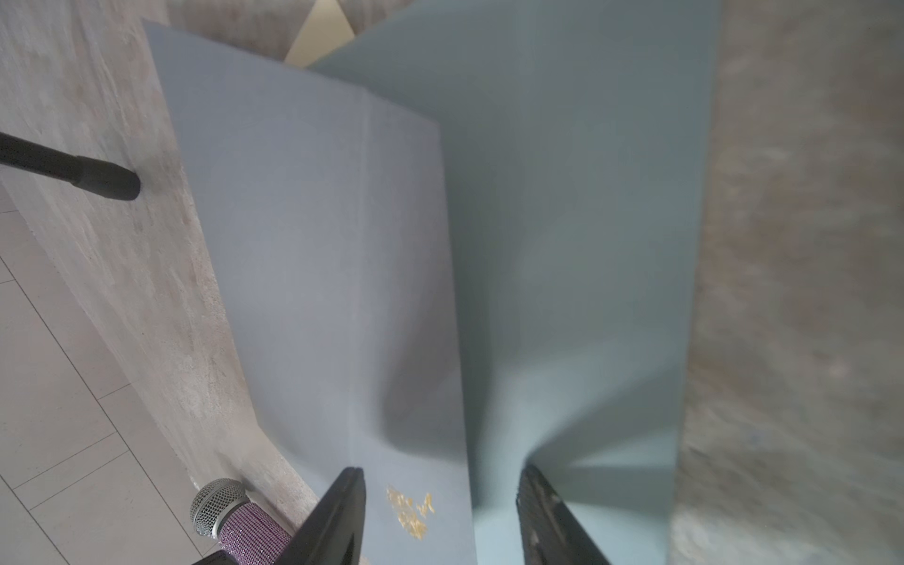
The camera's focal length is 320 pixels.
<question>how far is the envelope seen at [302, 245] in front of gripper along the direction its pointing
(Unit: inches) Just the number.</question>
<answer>1.4</answer>
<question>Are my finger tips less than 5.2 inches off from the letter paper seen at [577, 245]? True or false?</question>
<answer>True</answer>
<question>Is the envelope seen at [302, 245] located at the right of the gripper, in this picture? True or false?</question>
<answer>False</answer>
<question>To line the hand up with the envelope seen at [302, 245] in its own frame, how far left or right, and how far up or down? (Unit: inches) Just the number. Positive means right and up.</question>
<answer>-1.8, 2.2</answer>
